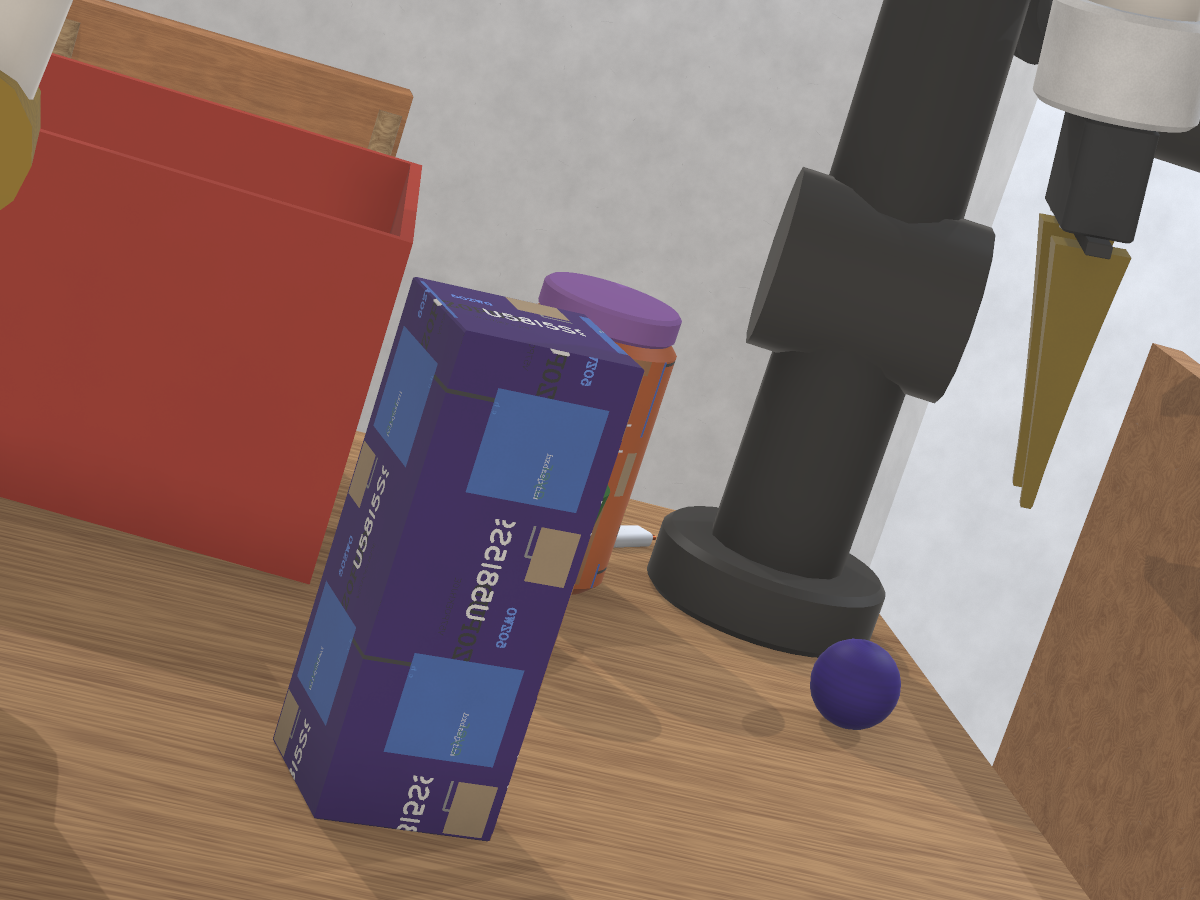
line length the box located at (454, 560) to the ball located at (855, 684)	0.34 m.
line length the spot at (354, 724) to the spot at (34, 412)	0.31 m.
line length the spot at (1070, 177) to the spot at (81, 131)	0.54 m.
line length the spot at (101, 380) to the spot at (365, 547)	0.26 m.
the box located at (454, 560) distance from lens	1.02 m.
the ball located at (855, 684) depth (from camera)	1.30 m.
